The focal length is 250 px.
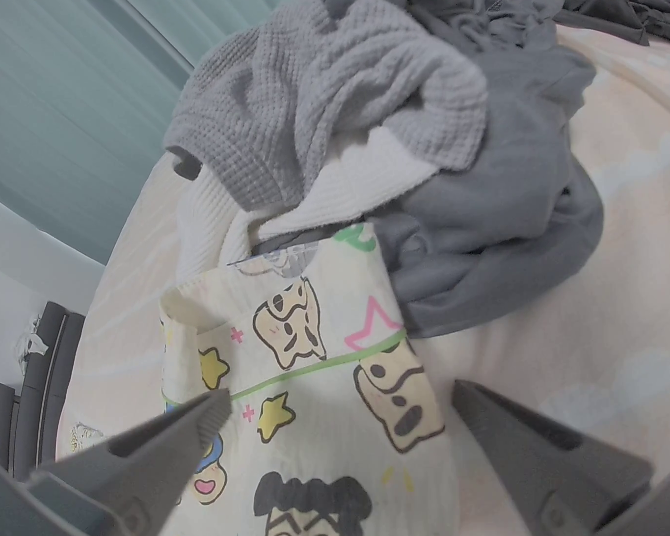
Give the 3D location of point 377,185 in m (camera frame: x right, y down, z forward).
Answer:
(0.015, -0.028, 0.085)

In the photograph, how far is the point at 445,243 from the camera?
3.30 inches

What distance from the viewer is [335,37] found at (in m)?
0.073

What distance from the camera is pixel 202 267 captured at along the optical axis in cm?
13.7

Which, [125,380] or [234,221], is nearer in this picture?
[234,221]

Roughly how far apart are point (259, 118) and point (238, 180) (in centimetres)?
2.7

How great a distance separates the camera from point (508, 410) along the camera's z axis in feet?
0.185

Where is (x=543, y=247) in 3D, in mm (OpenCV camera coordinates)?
(68, -6, 69)

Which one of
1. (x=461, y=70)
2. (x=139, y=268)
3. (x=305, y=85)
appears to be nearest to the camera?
(x=461, y=70)

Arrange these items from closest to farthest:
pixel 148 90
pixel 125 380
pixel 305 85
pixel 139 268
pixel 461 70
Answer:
pixel 461 70 < pixel 305 85 < pixel 125 380 < pixel 139 268 < pixel 148 90

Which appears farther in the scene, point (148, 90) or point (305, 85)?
point (148, 90)

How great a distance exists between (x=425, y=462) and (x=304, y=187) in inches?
4.19

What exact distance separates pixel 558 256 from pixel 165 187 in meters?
0.655

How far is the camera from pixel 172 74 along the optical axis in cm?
82.3

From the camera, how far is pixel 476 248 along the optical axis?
7.8cm

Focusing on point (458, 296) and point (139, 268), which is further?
point (139, 268)

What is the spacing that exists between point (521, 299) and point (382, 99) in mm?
81

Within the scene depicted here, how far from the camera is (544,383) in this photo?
0.064 m

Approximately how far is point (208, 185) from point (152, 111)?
1352 mm

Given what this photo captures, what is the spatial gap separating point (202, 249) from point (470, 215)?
134mm

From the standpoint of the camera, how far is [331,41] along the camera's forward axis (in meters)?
0.074

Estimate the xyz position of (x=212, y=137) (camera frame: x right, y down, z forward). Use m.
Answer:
(-0.049, -0.052, 0.088)

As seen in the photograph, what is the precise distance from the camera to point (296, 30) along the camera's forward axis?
7.9cm
